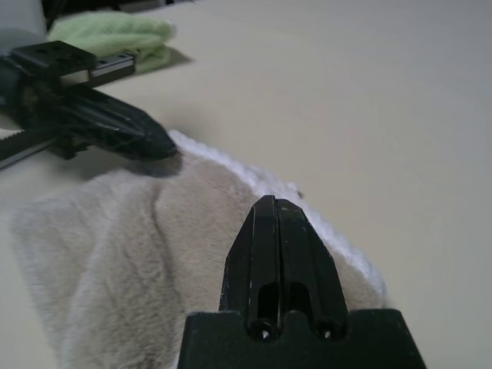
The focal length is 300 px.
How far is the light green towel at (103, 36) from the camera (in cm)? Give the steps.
Real span ≈ 14.7 cm
Edge pixels: (54, 27), (170, 50)
Span in pixels = sqrt((170 - 54)^2 + (50 - 27)^2) = 118 px
Depth = focal length * real span / span in pixels = 300 * 14.7 / 118 = 37.4 cm
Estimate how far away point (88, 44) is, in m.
0.35
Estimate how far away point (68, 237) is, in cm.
15.3
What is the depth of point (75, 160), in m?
0.25
